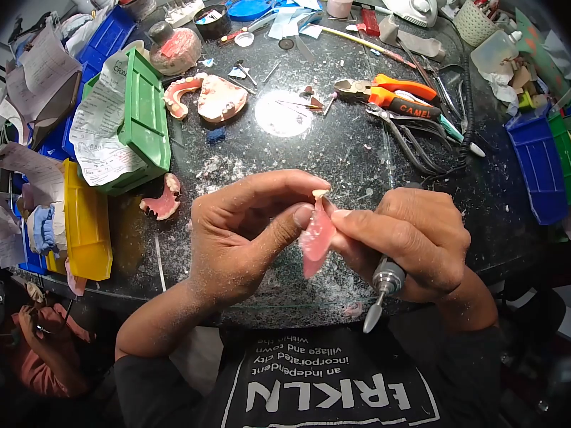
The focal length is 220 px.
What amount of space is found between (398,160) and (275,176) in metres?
0.196

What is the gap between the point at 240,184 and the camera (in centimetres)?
12.8

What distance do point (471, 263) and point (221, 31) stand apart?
51.7 centimetres

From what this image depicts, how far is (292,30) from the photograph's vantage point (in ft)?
0.699

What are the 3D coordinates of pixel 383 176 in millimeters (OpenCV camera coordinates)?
(119, -47, 246)

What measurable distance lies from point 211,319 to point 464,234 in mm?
285

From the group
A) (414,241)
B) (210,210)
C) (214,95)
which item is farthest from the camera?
(214,95)

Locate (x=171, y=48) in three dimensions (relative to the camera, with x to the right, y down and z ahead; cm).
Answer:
(-14.6, -22.0, 19.5)

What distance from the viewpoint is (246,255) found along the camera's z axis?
0.431 feet

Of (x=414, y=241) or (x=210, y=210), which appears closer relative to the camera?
(x=414, y=241)

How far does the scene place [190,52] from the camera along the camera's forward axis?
0.704 ft

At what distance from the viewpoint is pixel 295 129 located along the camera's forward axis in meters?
0.667

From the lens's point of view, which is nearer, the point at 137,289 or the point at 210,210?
the point at 210,210

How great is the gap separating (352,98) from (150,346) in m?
0.392

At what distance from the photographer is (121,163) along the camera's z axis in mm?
206

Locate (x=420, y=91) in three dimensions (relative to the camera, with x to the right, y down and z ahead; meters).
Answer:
(0.186, -0.169, 0.223)

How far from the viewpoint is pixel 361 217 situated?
0.111 meters

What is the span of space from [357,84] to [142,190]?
1.014 ft

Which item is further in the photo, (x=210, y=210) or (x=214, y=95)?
(x=214, y=95)

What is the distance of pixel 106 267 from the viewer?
9.29 inches

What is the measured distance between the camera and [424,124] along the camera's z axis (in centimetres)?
23.7

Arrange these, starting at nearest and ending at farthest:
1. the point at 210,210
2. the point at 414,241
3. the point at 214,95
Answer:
the point at 414,241, the point at 210,210, the point at 214,95

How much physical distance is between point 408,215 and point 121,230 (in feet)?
1.107
